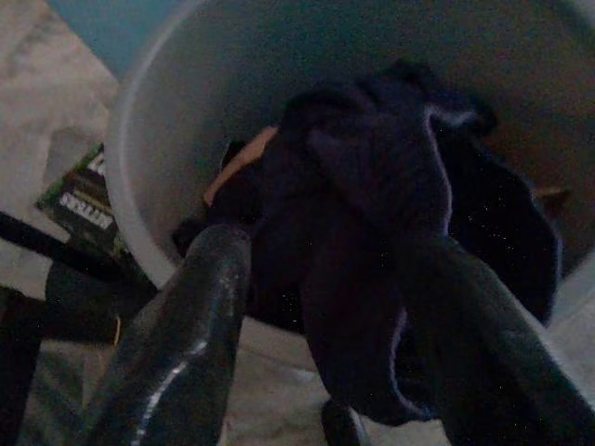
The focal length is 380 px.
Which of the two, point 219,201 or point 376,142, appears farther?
point 219,201

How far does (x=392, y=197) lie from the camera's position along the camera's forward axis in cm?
14.8

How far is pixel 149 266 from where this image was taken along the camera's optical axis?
20.2 centimetres

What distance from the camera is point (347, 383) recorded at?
0.12 meters

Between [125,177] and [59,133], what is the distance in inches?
37.50

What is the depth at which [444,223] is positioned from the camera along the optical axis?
0.12m

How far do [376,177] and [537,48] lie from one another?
0.18 metres

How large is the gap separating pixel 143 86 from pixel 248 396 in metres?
0.59

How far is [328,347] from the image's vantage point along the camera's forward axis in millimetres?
138

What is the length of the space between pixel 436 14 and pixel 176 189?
24.5 cm

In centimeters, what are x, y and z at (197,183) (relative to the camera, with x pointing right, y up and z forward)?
(-9.0, 3.3, 33.0)

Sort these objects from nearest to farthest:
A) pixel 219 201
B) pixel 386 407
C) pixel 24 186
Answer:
pixel 386 407 → pixel 219 201 → pixel 24 186

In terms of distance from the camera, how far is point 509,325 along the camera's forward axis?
0.06m

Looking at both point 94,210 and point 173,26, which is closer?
point 173,26

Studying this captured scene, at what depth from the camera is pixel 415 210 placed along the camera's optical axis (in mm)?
137

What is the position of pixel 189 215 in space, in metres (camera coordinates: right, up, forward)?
(-0.091, 0.005, 0.309)

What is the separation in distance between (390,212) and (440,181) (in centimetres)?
2.2

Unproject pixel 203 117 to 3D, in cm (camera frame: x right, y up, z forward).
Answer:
(-8.3, 8.8, 32.0)

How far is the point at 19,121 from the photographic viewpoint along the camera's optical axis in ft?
3.35

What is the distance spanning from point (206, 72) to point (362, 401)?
269 millimetres

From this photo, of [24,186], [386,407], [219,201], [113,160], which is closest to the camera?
[386,407]

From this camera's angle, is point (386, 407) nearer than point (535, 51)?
Yes

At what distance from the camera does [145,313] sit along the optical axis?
6.4cm
